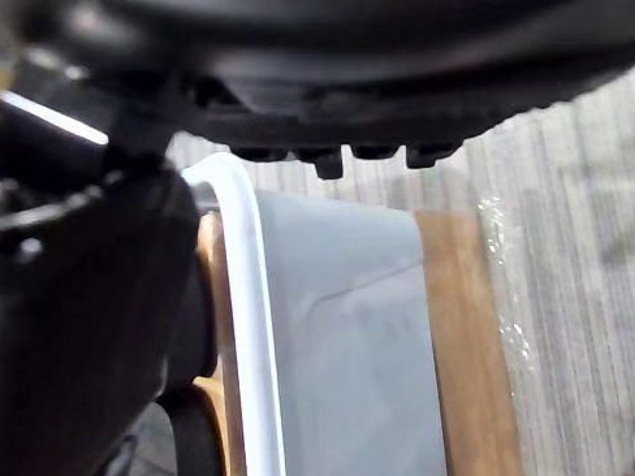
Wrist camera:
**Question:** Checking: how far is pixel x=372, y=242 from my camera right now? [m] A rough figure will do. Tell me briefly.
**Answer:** Around 0.47 m.

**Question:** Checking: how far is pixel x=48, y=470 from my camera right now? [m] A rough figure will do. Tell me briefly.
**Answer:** Around 0.05 m.

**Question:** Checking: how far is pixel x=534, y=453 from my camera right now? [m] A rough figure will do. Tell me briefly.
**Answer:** Around 0.67 m.

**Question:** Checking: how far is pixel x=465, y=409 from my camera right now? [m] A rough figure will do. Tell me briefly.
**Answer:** Around 0.65 m.

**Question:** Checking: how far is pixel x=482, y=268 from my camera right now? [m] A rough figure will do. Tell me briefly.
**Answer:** Around 0.72 m.

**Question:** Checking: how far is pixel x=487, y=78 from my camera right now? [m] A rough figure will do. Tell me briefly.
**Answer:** Around 0.05 m.

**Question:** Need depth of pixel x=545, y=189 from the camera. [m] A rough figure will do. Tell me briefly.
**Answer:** I'd estimate 0.63 m.

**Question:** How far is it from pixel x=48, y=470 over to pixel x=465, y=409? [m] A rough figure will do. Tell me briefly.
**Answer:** I'd say 0.71 m.

